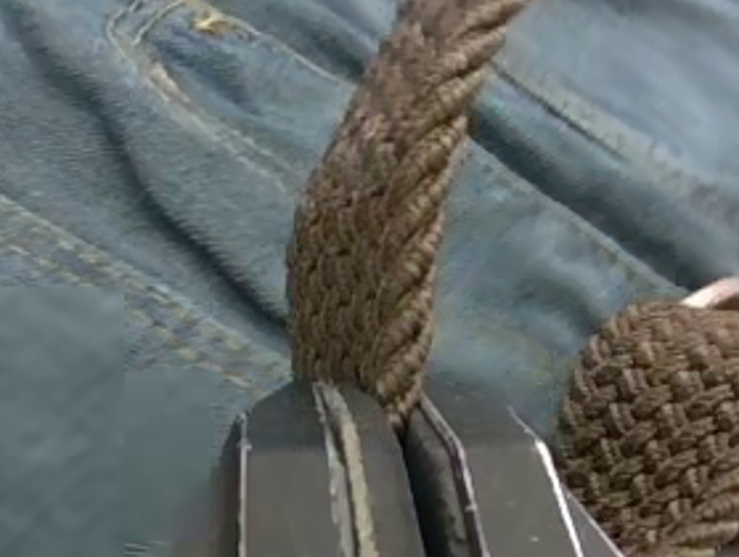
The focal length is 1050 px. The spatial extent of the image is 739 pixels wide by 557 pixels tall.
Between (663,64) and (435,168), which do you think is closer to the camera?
(435,168)

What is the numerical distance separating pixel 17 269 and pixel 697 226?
14.5cm

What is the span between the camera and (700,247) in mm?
230

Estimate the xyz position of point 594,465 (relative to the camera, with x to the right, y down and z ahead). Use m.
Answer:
(0.026, 0.022, 0.126)

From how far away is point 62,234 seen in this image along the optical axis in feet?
0.589

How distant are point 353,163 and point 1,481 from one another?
0.252 feet

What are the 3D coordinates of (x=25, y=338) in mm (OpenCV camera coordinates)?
(-53, 9, 160)

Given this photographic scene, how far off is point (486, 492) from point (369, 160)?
1.27 inches

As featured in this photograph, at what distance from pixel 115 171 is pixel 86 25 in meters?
0.045

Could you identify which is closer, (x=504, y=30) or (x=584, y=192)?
(x=504, y=30)

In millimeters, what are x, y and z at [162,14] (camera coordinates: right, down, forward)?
(-46, -58, 239)

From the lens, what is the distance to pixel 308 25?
0.845ft

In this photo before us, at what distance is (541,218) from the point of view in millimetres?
221

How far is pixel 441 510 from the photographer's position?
0.234 feet

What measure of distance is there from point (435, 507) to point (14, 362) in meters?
0.102

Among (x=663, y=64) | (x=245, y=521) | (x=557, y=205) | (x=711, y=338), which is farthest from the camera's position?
(x=663, y=64)

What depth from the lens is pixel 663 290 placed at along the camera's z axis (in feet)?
0.701

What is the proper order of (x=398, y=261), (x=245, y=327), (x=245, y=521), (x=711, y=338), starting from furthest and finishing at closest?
1. (x=245, y=327)
2. (x=711, y=338)
3. (x=398, y=261)
4. (x=245, y=521)

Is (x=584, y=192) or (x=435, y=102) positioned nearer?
(x=435, y=102)

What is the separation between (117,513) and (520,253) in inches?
3.99

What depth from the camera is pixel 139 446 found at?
150 mm

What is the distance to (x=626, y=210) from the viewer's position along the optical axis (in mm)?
232

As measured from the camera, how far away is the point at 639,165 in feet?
0.846
